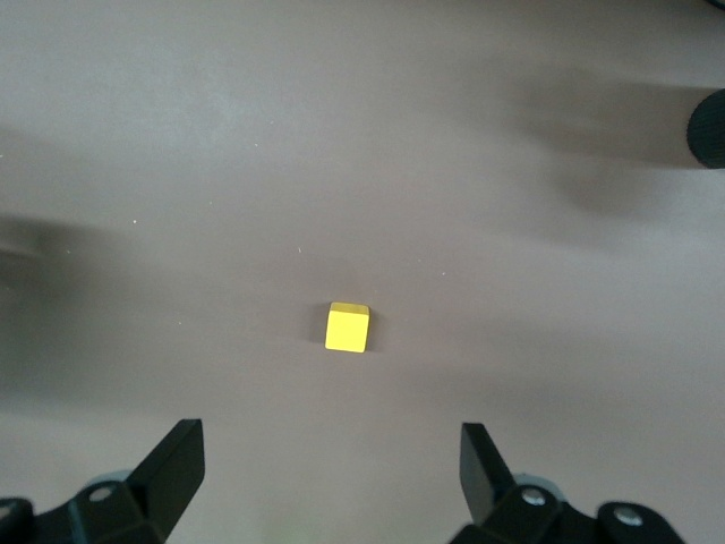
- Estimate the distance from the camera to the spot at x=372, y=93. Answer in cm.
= 54.0
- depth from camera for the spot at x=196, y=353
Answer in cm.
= 60.7
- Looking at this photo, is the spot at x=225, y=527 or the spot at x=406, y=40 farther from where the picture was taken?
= spot at x=225, y=527
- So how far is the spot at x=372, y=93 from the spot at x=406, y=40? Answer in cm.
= 7.4
